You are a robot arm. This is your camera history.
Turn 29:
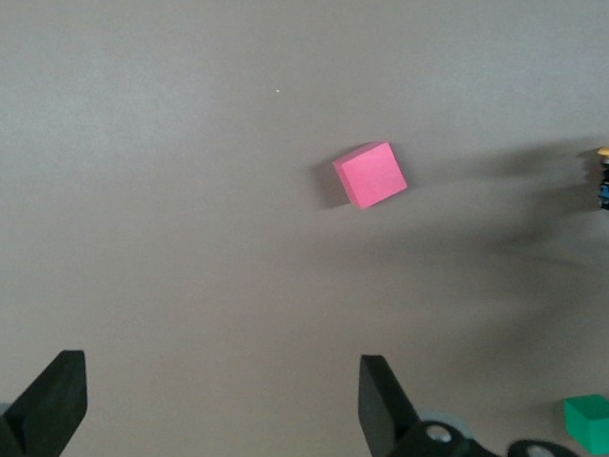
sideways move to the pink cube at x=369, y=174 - right by 14.5 cm
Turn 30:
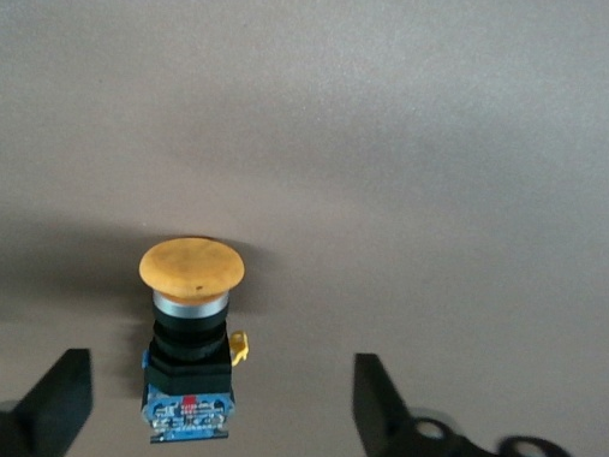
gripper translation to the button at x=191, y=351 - left by 1.3 cm, up by 0.6 cm, forward by 1.1 cm
